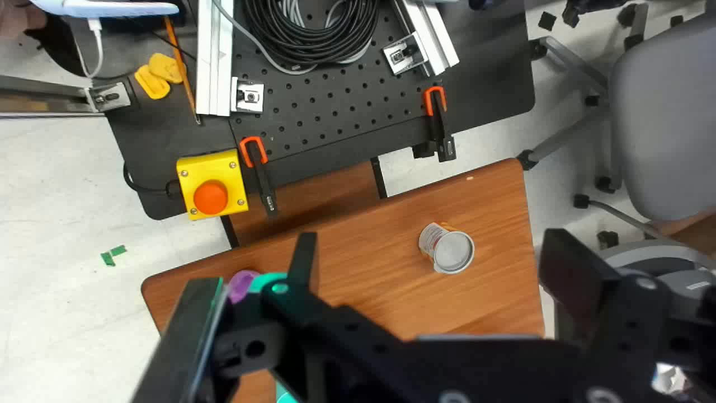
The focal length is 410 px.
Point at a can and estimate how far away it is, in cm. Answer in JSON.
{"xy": [448, 248], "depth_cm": 56.4}
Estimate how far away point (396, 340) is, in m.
0.088
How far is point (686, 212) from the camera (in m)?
1.071
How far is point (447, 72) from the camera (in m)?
0.591
